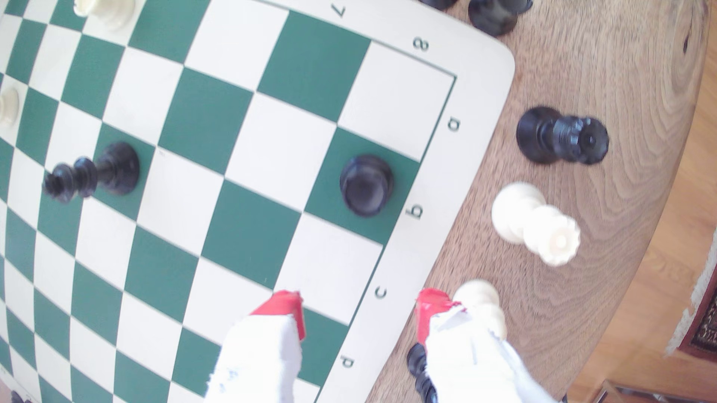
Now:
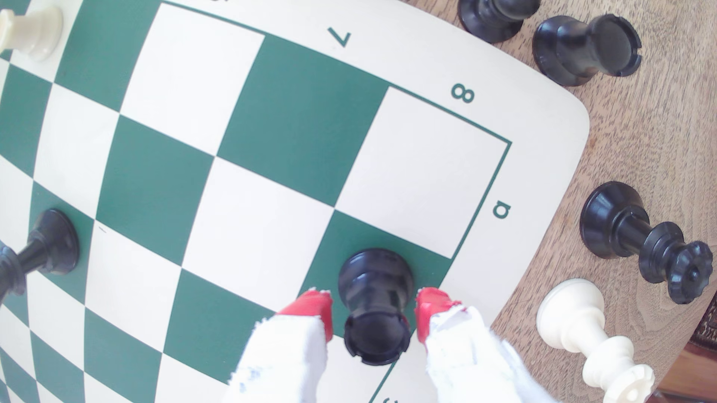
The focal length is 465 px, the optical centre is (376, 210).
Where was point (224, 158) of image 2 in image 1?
[262, 92]
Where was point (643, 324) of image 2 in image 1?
[589, 227]
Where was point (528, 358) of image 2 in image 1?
[490, 253]
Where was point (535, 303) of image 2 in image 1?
[488, 202]
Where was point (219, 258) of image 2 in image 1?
[253, 165]
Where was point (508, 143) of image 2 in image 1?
[454, 78]
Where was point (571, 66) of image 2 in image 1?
[493, 20]
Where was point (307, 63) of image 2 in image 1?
[317, 30]
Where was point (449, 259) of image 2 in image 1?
[418, 162]
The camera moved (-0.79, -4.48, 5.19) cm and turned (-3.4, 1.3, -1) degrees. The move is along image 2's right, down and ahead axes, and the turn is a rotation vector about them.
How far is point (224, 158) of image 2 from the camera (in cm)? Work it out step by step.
In image 1: (262, 92)
Lens distortion: too large to triangulate
Depth by eye ≈ 12.3 cm
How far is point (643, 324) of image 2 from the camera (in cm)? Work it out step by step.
In image 1: (589, 227)
Lens distortion: too large to triangulate
Depth by eye ≈ 14.0 cm
